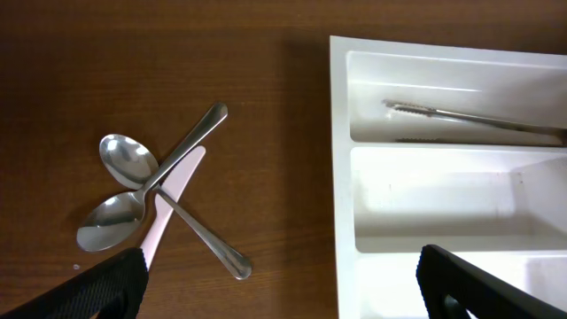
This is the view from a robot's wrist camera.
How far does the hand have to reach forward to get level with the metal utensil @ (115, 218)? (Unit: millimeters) 146
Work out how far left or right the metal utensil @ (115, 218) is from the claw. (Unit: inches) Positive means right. -6.2
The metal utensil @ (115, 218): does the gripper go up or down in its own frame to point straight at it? down
